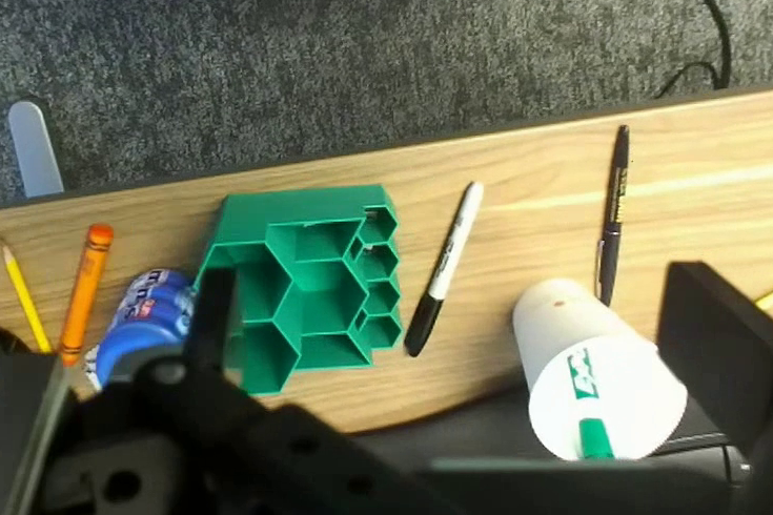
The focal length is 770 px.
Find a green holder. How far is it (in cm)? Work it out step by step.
Location: (303, 241)
Opposite edges: (294, 190), (305, 370)
Size in pixels = sqrt((305 - 294)^2 + (370 - 190)^2) = 180 px
Physical size: about 12.0 cm
Distance from the camera = focal length * physical size / size in pixels = 770 * 12.0 / 180 = 51.3 cm
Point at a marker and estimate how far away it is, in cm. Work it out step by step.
Location: (434, 295)
Opposite edges: (409, 355), (480, 185)
Size in pixels = sqrt((480 - 409)^2 + (355 - 185)^2) = 184 px
Physical size: about 13.6 cm
Distance from the camera = focal length * physical size / size in pixels = 770 * 13.6 / 184 = 56.9 cm
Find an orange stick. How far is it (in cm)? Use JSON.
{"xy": [98, 235], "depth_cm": 52.8}
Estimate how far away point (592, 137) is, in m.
0.520
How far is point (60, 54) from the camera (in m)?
1.240
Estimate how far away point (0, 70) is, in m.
1.247
